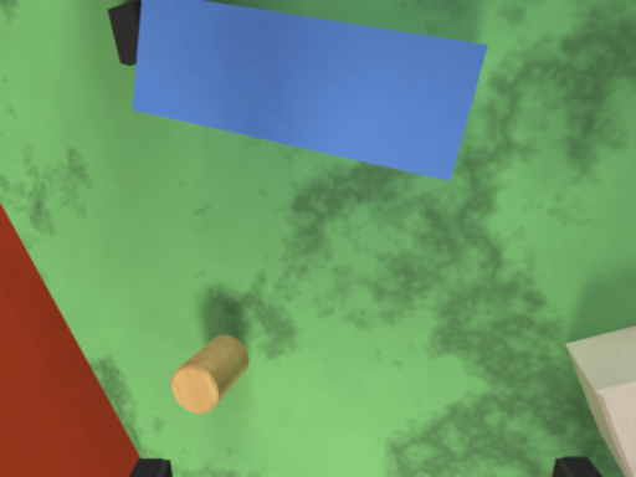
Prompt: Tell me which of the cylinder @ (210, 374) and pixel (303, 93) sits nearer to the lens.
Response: pixel (303, 93)

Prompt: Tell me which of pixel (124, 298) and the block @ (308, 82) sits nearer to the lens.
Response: the block @ (308, 82)

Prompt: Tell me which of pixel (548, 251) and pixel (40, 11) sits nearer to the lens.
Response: pixel (548, 251)

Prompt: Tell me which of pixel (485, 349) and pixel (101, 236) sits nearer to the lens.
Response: pixel (485, 349)

